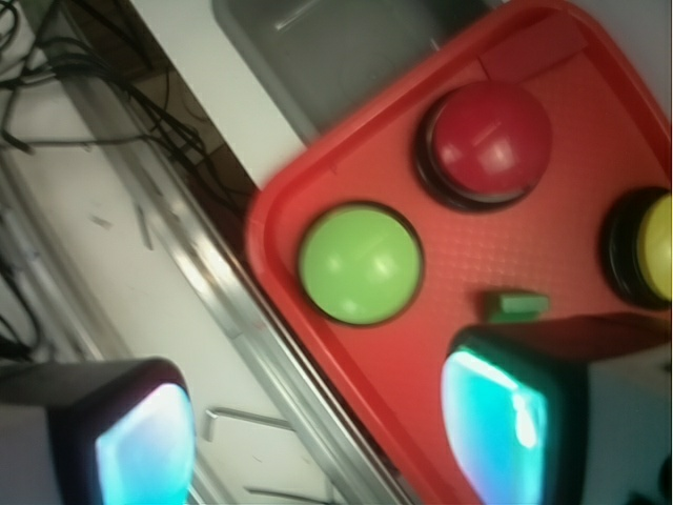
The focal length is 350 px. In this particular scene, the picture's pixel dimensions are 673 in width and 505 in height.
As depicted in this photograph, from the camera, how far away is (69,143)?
260mm

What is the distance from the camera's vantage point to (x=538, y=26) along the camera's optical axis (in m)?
0.218

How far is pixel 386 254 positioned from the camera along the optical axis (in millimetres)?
206

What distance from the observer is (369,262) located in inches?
8.11

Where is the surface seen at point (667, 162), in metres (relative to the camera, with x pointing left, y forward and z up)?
(-0.256, 0.225, 0.070)

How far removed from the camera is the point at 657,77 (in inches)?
8.70

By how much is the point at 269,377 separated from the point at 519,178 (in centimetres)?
21.0

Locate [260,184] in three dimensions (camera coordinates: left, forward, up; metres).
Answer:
(0.043, 0.251, 0.053)

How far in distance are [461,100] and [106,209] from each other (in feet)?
0.858

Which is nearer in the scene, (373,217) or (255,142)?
(373,217)

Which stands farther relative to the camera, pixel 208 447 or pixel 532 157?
pixel 208 447

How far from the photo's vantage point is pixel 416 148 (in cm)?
22.4

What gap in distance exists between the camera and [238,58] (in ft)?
0.828

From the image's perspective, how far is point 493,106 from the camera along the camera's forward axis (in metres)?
0.203

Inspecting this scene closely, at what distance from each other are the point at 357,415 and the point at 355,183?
166mm

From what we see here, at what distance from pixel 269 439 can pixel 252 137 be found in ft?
0.733

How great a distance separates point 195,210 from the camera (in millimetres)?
252

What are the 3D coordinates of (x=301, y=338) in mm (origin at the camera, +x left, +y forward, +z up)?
(13, 240, -56)

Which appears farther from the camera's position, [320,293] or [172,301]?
[172,301]

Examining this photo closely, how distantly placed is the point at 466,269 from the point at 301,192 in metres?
0.130

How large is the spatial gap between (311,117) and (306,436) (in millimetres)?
230
